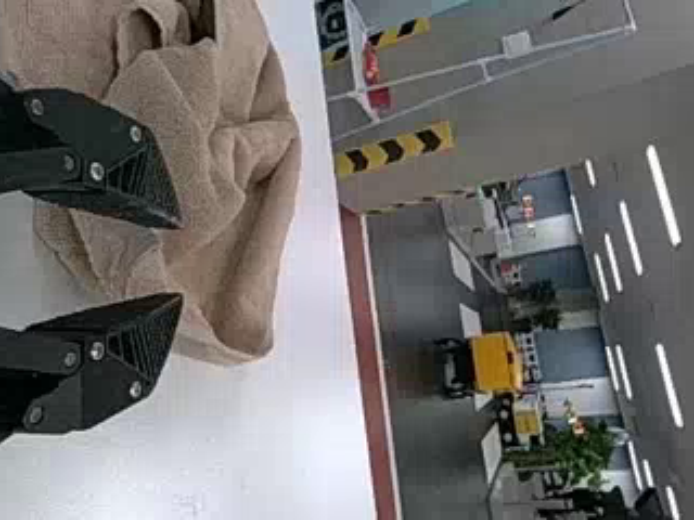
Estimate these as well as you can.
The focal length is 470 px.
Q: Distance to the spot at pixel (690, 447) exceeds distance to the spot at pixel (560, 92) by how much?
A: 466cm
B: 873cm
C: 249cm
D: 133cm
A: A
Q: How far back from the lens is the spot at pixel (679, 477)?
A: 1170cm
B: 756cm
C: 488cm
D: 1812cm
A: B
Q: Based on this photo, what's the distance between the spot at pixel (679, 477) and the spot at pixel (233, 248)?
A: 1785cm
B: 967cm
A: B
